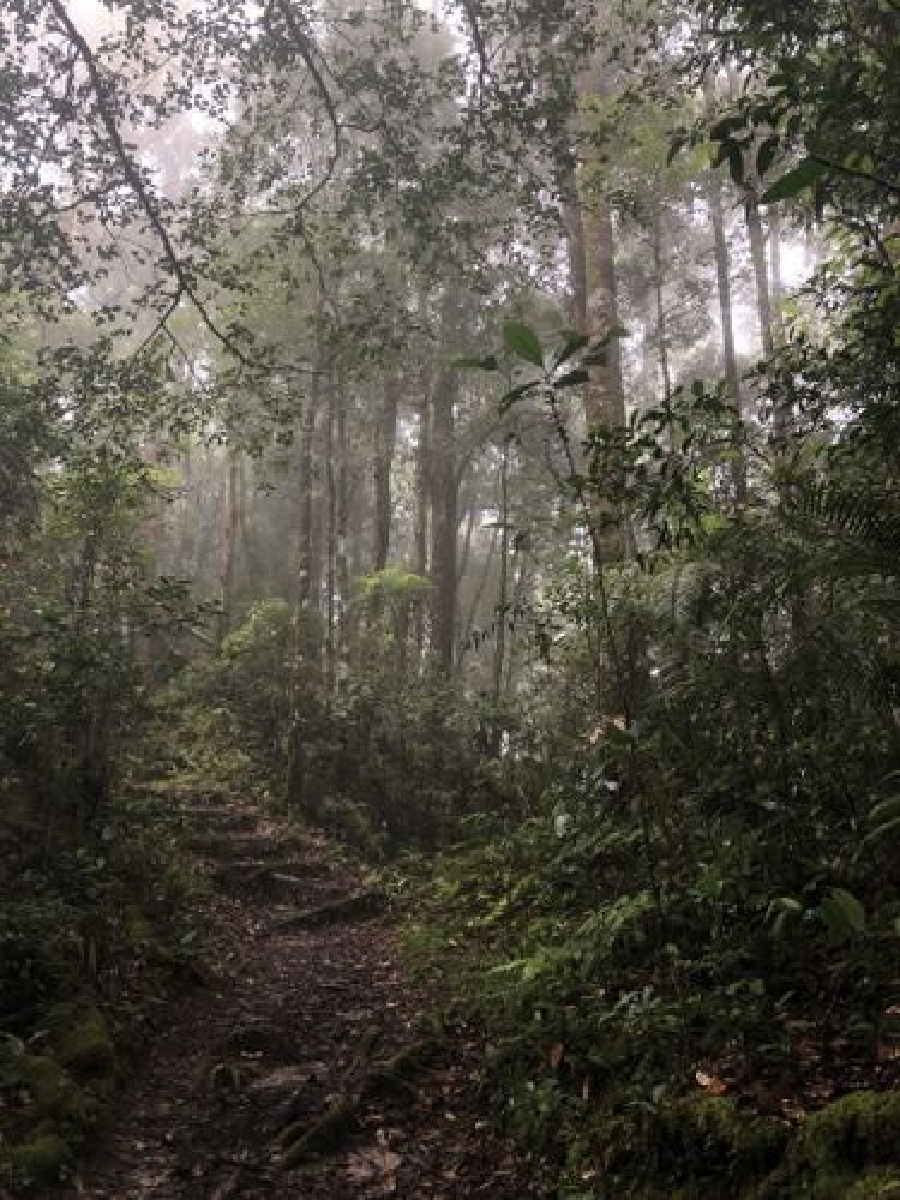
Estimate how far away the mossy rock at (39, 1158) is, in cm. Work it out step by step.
Opposite edges: (0, 1162), (70, 1162)
Real span: about 29.1 cm
Apparent span = 70 - 0 = 70 px
Focal length: about 1010 px
Distance from the camera = focal length * real span / apparent span = 1010 * 29.1 / 70 = 419.9 cm
